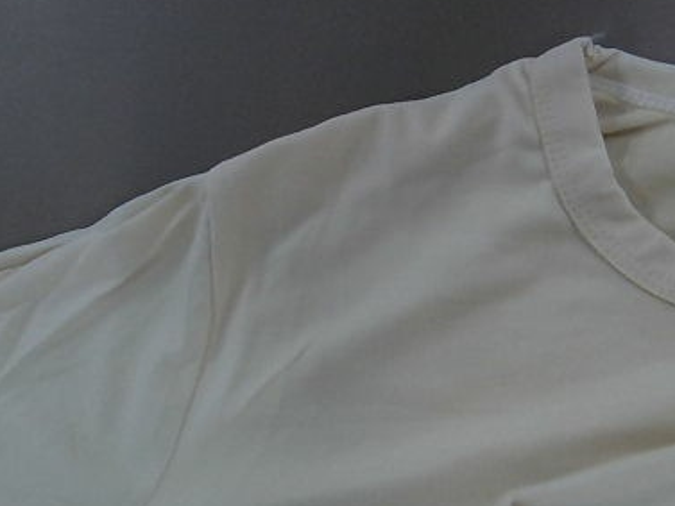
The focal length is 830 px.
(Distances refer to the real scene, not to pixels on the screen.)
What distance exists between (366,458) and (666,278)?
111 mm

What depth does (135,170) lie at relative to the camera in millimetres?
310

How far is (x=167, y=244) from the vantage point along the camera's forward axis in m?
0.301

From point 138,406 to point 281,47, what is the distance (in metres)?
0.139

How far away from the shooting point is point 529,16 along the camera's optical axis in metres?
0.281

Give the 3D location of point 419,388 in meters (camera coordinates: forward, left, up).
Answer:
(0.268, -0.027, -0.044)

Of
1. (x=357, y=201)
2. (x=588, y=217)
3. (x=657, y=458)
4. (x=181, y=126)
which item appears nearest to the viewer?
(x=657, y=458)

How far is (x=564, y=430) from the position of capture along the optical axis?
0.254 m

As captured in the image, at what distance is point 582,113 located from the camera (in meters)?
0.265

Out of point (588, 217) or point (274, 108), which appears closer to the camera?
point (588, 217)

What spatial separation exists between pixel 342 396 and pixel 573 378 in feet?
0.244

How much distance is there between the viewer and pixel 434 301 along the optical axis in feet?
0.892

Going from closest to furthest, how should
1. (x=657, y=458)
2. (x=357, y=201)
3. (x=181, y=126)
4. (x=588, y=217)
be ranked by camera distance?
(x=657, y=458)
(x=588, y=217)
(x=357, y=201)
(x=181, y=126)

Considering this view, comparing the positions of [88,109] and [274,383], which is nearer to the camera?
[274,383]

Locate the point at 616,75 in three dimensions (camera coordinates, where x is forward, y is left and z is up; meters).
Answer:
(0.270, -0.092, 0.059)

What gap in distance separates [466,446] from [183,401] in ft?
0.323

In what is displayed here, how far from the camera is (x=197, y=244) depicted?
0.298 metres

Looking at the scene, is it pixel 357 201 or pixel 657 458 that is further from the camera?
pixel 357 201

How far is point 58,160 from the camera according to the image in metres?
0.320

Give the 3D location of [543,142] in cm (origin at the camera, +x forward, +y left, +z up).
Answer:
(26.9, -6.8, 3.6)

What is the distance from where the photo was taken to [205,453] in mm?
283

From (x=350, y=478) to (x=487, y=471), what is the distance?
4.4cm

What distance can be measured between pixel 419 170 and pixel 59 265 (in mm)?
138
